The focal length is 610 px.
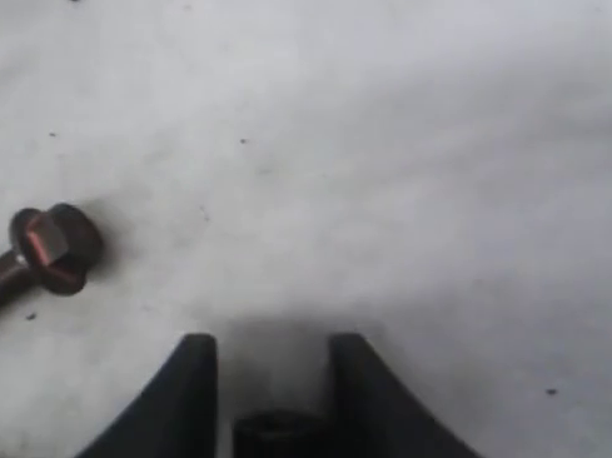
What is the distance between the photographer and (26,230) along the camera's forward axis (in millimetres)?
125

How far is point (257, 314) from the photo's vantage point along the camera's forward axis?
12.8cm

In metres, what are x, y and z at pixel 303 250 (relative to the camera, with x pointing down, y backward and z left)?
(0.005, -0.128, 0.001)

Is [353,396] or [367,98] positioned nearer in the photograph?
[353,396]

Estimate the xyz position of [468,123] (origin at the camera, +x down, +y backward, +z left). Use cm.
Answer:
(-2.1, -12.4, -3.2)

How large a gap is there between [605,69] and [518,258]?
0.131 feet

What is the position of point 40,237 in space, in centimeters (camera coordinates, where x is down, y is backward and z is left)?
(0.2, -12.5, 5.5)

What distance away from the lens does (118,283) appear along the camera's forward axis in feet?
0.435

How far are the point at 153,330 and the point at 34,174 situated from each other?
0.148ft

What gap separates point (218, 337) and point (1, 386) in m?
0.051

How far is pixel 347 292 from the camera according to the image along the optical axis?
126mm

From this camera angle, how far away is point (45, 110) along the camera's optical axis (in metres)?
0.138

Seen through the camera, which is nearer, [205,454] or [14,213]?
[205,454]

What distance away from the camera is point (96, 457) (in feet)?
0.246

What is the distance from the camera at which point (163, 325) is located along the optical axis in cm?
13.1

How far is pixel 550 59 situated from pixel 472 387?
2.58 inches

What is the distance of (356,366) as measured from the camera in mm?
105

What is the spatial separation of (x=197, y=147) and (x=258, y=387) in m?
0.052

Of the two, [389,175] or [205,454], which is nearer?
[205,454]

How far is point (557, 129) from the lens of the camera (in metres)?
0.122
